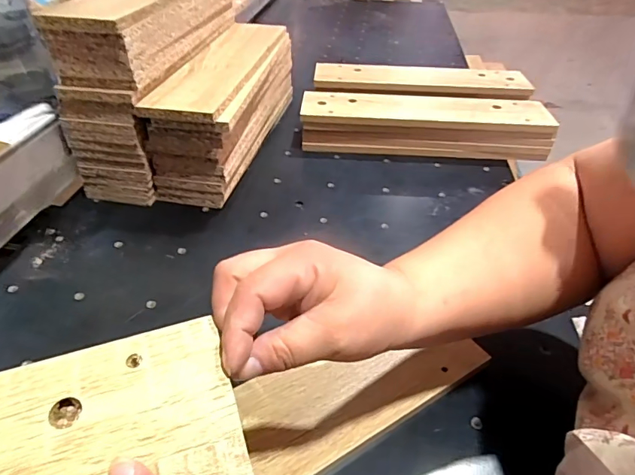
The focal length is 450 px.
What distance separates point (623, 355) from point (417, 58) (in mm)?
1183

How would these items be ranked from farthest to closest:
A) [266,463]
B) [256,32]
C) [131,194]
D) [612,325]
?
[256,32]
[131,194]
[266,463]
[612,325]

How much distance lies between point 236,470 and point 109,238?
39.7 centimetres

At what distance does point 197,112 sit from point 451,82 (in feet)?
1.564

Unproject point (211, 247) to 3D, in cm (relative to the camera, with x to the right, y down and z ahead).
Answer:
(-12.1, 1.2, 51.0)

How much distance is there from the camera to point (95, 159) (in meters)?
0.540

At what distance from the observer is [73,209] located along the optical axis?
563 millimetres

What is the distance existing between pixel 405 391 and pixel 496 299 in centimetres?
12.0

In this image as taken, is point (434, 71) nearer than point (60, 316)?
No

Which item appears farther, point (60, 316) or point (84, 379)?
point (60, 316)

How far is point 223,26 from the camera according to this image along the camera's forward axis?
0.712 meters

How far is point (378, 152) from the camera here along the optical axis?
2.263 ft

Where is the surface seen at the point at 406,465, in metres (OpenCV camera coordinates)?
(0.065, 0.166, 0.327)

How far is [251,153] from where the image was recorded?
0.649 meters

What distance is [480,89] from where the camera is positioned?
75.8cm

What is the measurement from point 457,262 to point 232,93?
369 mm

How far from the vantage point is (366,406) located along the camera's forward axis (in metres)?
0.348

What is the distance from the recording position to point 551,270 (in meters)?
0.292

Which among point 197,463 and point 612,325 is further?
point 612,325

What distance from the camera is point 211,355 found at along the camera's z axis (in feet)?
0.762

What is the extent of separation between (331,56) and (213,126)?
0.641m

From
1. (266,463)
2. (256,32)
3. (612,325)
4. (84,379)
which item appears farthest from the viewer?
(256,32)

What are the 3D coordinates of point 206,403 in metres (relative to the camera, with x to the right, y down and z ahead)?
(-0.054, 0.080, 0.217)
